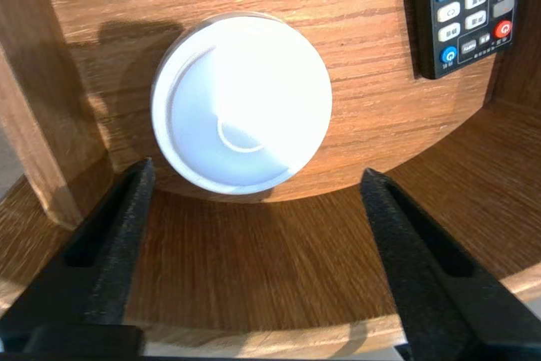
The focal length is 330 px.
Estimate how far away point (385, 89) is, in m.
0.204
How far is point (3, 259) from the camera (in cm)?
11.7
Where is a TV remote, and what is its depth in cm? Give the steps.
Position in the image: (462, 35)
Opposite edges: (416, 39), (512, 39)
Span in the image = 512 - 416 = 96 px
Physical span: about 5.3 cm
Distance from the camera = focal length * physical span / span in the image = 330 * 5.3 / 96 = 18.2 cm
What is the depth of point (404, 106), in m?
0.212
